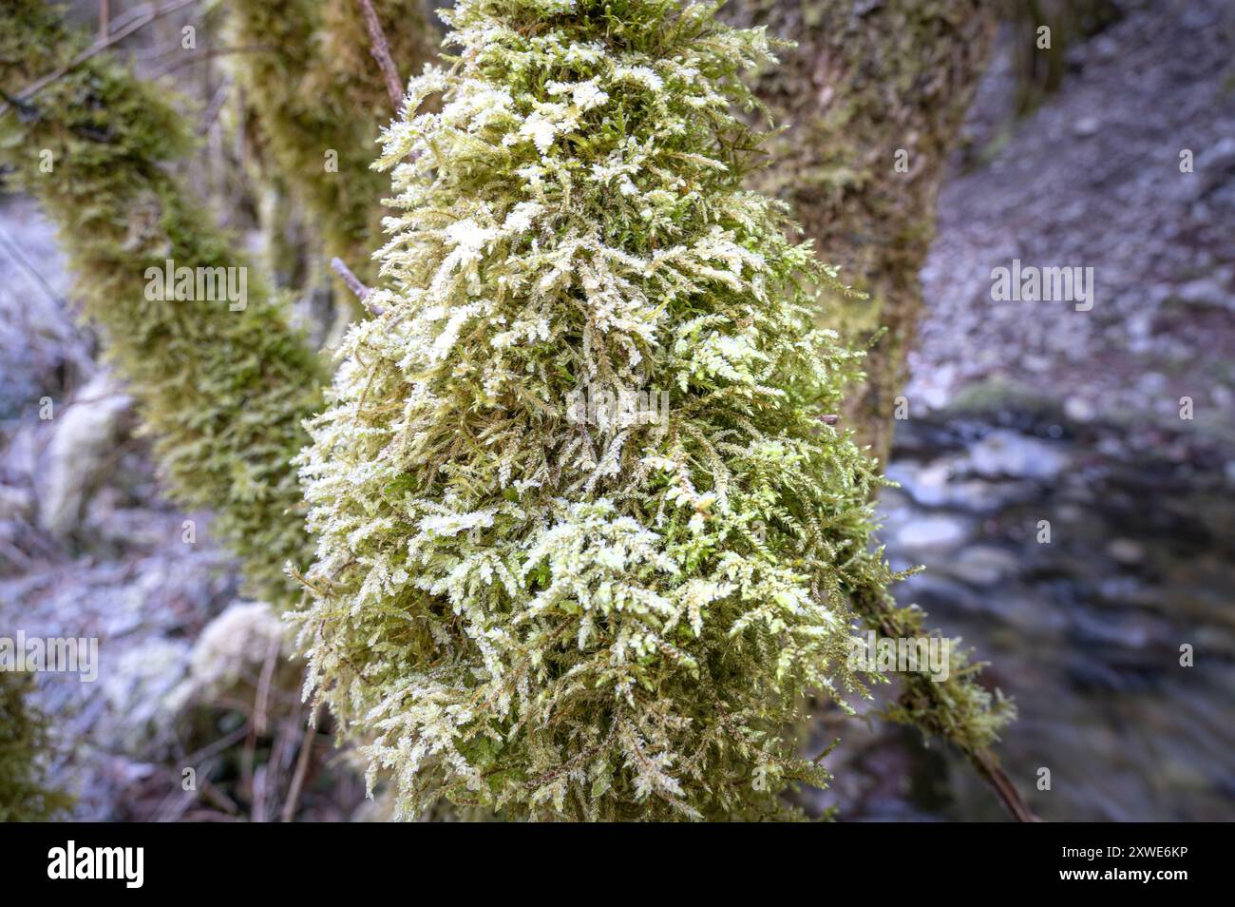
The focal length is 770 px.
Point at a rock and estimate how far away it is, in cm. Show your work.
Location: (82, 453)
Edge pixels: (49, 531), (111, 379)
Size in the image = sqrt((111 - 49)^2 + (531 - 379)^2) = 164 px
Real size ≈ 30.0 cm
Distance = focal length * real size / size in the image = 770 * 30.0 / 164 = 140.9 cm
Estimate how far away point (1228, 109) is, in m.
1.964
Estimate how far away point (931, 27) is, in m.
0.668
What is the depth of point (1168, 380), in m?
1.604
